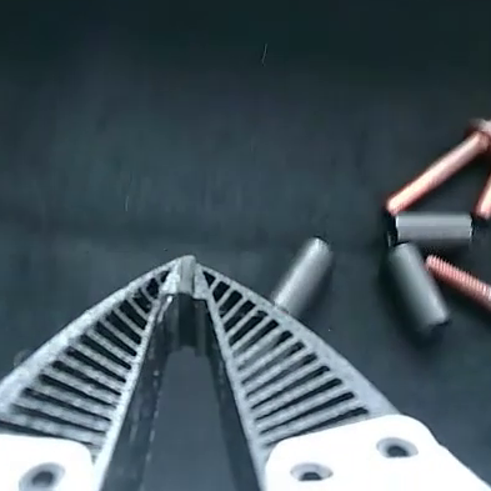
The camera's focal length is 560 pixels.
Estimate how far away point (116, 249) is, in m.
0.247
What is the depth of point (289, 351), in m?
0.101
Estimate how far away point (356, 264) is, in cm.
24.3
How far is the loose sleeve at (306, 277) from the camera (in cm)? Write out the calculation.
Physical span ≈ 1.4 cm
Opposite edges: (290, 267), (320, 286)
Apparent span = √((320 − 290)² + (286 − 267)²) = 36 px
Distance = focal length × physical span ÷ apparent span = 560 × 1.4 ÷ 36 = 21.8 cm
